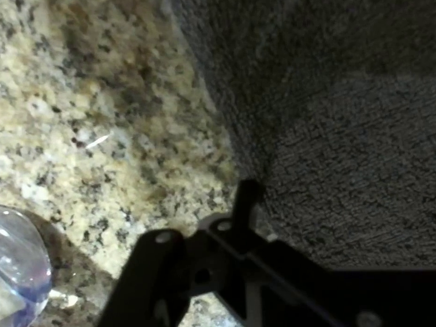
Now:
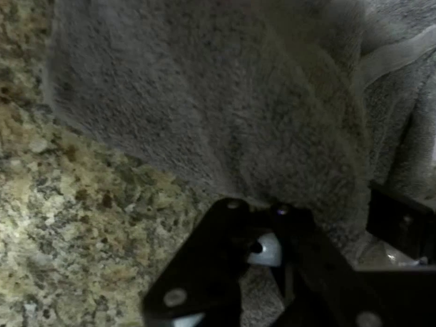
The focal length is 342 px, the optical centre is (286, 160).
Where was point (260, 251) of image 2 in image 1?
on the gripper
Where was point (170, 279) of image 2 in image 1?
on the gripper
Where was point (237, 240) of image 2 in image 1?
on the gripper
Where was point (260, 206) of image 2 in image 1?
moved
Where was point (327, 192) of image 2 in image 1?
moved
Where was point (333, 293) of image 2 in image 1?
on the gripper
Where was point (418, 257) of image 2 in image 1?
on the gripper
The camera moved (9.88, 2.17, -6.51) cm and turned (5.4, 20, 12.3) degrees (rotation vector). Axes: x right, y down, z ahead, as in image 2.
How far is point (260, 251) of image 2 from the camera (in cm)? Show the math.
Same point in image 1: it moves with the camera, so can't triangulate
Depth ≈ 11.4 cm
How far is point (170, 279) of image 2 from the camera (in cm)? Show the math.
Same point in image 1: it moves with the camera, so can't triangulate
Depth ≈ 8.9 cm
